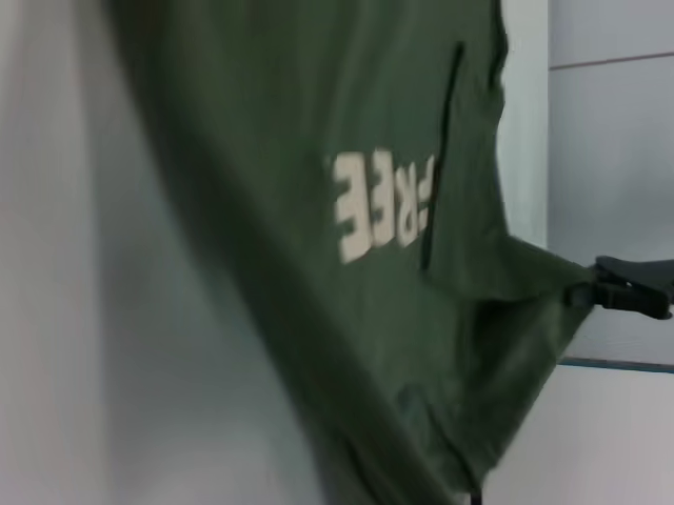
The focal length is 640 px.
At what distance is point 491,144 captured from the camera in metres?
0.561

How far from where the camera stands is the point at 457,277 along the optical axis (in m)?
0.499

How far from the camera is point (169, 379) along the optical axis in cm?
22.2

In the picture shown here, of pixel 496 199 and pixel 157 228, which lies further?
pixel 496 199

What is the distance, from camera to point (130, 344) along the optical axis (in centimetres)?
20.6

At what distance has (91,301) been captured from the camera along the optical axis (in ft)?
0.632

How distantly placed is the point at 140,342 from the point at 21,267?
0.162ft

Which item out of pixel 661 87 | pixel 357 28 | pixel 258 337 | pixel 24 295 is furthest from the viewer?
pixel 661 87

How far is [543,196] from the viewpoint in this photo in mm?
817

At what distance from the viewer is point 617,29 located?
2.604 feet

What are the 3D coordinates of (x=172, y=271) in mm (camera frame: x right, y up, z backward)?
(-54, -5, -222)

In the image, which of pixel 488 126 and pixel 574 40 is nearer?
pixel 488 126

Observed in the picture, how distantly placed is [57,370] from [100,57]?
9.3cm

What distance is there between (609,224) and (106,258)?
764mm

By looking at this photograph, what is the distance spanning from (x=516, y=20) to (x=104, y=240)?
1.908 ft

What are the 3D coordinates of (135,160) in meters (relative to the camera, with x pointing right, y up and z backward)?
(-0.062, 0.031, -0.206)

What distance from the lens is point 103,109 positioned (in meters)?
0.195

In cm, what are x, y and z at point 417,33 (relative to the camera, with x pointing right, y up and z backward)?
(5.6, 14.2, -40.9)

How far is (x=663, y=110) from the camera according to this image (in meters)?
0.782

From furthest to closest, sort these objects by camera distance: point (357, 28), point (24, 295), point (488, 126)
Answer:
point (488, 126)
point (357, 28)
point (24, 295)

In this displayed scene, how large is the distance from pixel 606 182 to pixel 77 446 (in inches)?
30.69

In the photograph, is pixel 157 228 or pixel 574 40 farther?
pixel 574 40
